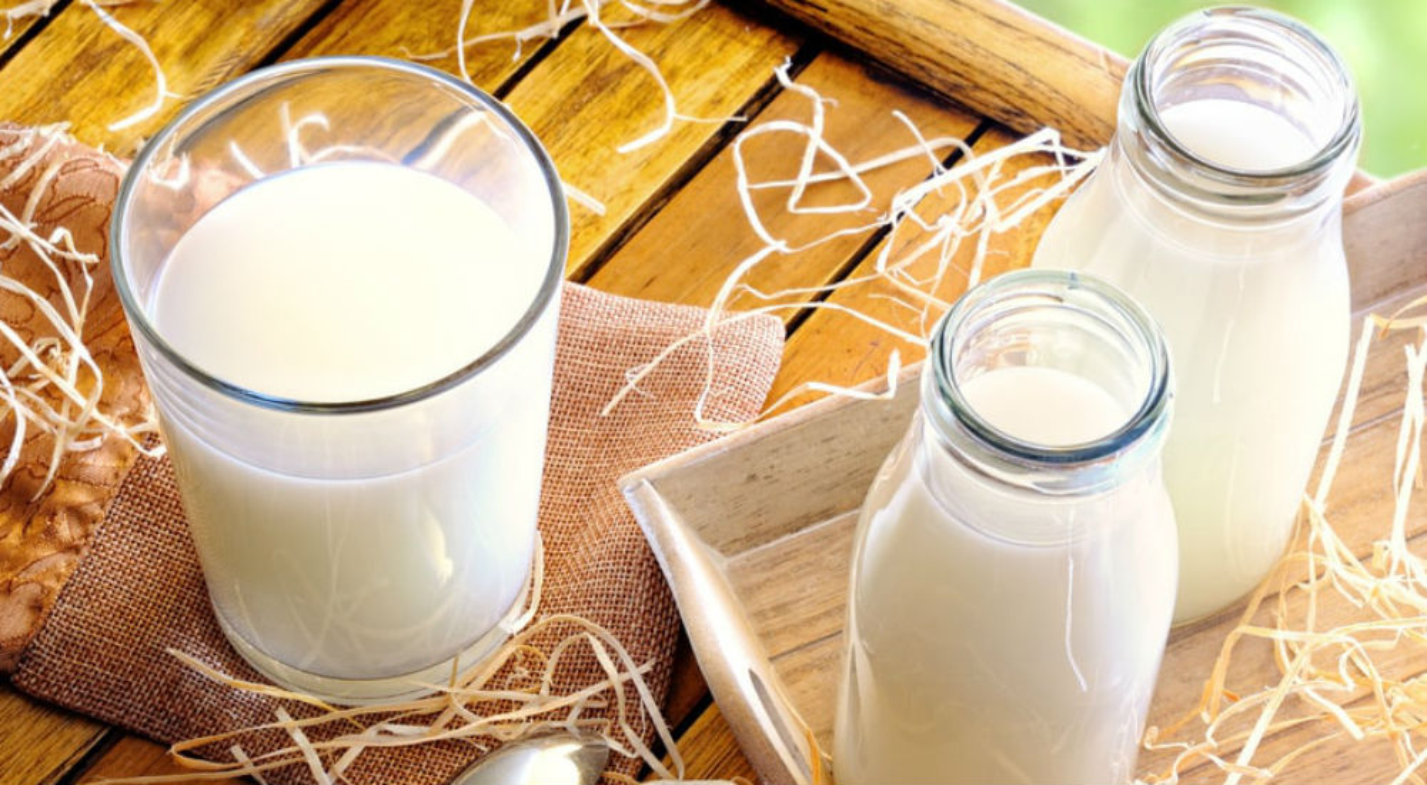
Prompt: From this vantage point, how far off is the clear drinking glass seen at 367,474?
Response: I'd say 47.1 cm.

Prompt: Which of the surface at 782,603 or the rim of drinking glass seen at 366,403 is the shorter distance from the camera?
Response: The rim of drinking glass seen at 366,403 is in front.

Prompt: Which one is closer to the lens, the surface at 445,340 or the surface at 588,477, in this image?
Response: the surface at 445,340

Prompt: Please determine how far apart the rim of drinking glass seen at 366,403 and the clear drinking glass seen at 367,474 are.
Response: ~2.7 cm

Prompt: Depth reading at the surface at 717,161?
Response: 60.8 cm or so.

